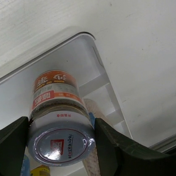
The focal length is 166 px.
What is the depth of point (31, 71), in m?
0.235
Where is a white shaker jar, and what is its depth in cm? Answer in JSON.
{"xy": [58, 122], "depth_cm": 12.8}
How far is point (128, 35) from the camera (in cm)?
24.2
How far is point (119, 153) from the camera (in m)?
0.078
